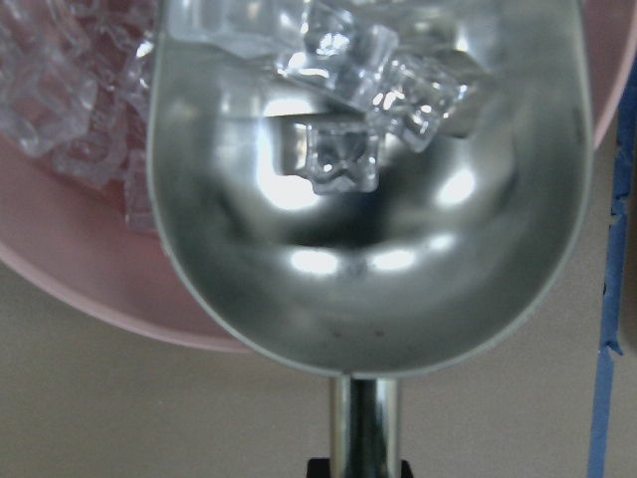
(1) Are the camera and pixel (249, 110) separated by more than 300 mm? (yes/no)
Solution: No
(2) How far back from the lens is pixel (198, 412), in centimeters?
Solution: Close to 23.0 cm.
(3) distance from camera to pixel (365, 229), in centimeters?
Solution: About 12.7 cm.
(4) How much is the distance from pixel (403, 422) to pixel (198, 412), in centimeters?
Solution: ~10.5 cm
